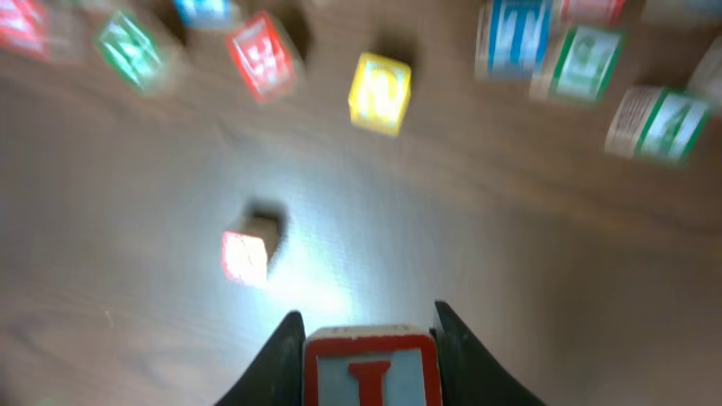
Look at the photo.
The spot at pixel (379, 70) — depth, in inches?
Close to 8.0 inches.
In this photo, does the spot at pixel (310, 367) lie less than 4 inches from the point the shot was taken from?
yes
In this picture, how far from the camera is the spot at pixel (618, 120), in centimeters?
Somewhere near 22.5 centimeters.
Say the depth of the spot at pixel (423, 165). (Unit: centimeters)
It's 24.9 centimeters away.
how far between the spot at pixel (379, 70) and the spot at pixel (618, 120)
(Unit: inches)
My estimate is 6.0 inches.
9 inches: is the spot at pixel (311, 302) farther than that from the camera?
yes
